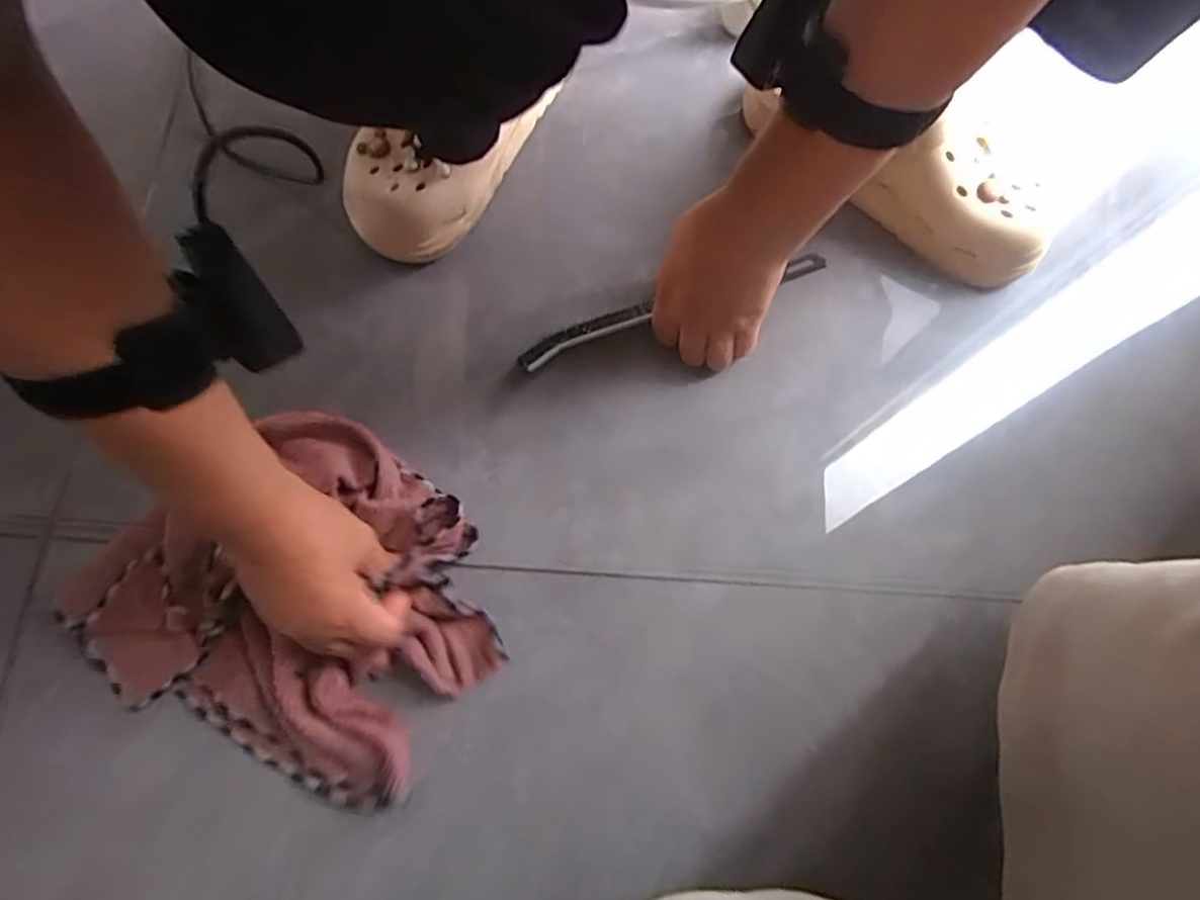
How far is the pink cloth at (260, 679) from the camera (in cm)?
40.0
